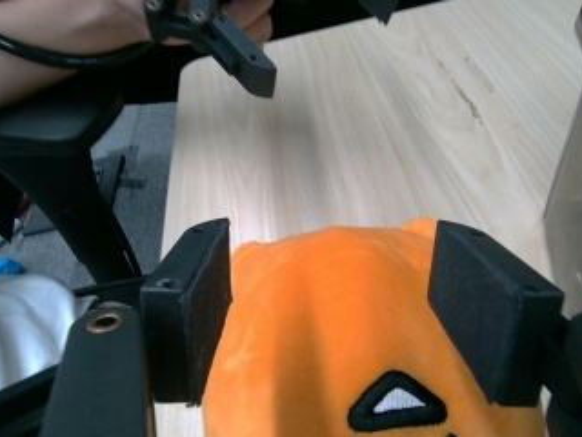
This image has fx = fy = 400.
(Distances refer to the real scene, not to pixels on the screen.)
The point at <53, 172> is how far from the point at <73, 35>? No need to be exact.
A string stretched from the point at <73, 35> to the point at <53, 172> would measure 0.15 m.

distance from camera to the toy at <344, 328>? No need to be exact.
In camera coordinates, the toy at <344, 328> has a depth of 0.13 m.

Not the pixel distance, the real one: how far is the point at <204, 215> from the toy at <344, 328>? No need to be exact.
In the real scene, the point at <204, 215> and the toy at <344, 328> are separated by 0.21 m, point to point.

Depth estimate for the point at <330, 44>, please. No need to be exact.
The point at <330, 44> sits 0.43 m from the camera.

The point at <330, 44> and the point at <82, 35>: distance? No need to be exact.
The Euclidean distance from the point at <330, 44> to the point at <82, 35> measures 0.24 m.

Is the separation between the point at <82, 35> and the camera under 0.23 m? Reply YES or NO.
NO

